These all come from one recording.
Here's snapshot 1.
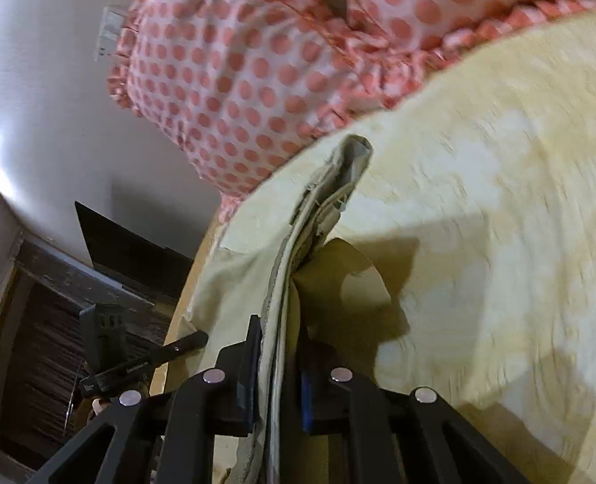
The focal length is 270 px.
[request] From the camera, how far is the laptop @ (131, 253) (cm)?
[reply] about 97.7 centimeters
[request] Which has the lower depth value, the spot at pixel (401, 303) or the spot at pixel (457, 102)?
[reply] the spot at pixel (401, 303)
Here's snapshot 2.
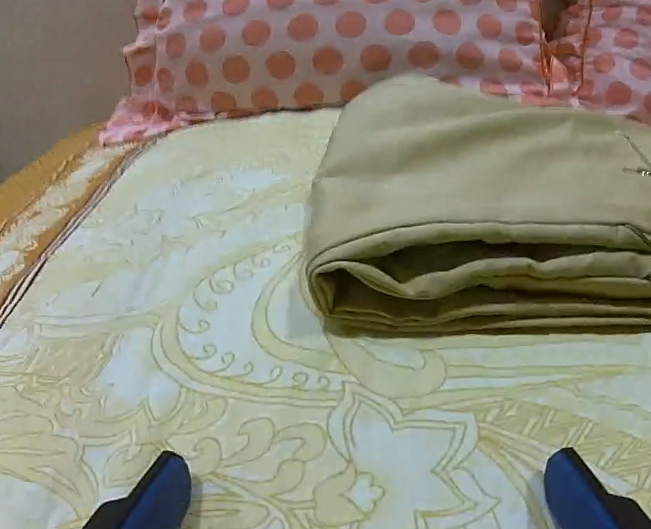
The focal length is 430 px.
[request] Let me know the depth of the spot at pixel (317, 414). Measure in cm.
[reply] about 12.9 centimeters
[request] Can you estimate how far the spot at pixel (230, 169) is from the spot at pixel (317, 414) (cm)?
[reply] about 21.6 centimeters
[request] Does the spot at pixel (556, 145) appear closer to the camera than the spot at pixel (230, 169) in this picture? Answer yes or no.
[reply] yes
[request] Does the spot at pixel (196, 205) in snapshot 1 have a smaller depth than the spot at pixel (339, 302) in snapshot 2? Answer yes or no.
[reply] no
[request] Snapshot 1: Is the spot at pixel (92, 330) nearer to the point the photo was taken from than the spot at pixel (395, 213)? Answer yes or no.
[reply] no
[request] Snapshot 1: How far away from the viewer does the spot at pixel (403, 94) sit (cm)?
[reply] about 22.9 centimeters
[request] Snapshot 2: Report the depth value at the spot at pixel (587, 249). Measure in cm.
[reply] about 14.1 centimeters
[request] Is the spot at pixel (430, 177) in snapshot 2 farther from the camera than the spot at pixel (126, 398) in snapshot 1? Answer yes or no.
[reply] yes
